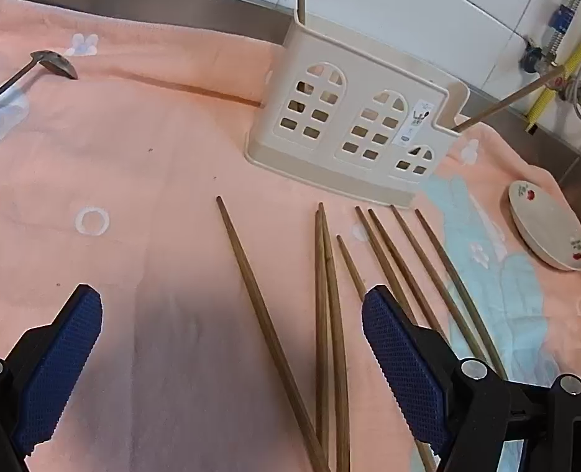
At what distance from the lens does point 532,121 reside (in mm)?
524

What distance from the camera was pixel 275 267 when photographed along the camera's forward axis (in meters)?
0.291

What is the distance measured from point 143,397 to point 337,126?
0.264 meters

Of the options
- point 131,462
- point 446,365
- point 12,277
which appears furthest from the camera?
point 12,277

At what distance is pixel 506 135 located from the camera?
53.2 centimetres

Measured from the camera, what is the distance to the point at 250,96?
1.375 ft

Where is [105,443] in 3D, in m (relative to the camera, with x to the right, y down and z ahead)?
(-0.092, 0.114, 0.165)

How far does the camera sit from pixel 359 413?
0.777 feet

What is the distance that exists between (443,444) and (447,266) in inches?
13.06

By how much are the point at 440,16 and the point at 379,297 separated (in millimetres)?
456

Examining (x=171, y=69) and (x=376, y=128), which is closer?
(x=376, y=128)

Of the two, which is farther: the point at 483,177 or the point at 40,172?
the point at 483,177

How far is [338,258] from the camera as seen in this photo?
325mm

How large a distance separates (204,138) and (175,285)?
170 mm

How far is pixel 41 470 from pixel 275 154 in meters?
0.315

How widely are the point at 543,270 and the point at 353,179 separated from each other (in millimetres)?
329

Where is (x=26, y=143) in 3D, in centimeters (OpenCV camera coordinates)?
(-21.6, -7.2, 25.4)

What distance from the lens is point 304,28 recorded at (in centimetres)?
26.6

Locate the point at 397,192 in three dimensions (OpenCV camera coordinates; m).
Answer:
(0.113, -0.043, 0.393)

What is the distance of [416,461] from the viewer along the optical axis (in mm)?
226

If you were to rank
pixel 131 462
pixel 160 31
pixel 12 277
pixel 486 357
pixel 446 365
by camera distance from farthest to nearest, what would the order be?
pixel 160 31 > pixel 486 357 > pixel 12 277 > pixel 131 462 > pixel 446 365

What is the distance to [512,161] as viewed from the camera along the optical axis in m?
0.541

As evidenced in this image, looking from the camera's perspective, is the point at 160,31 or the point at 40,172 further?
the point at 160,31
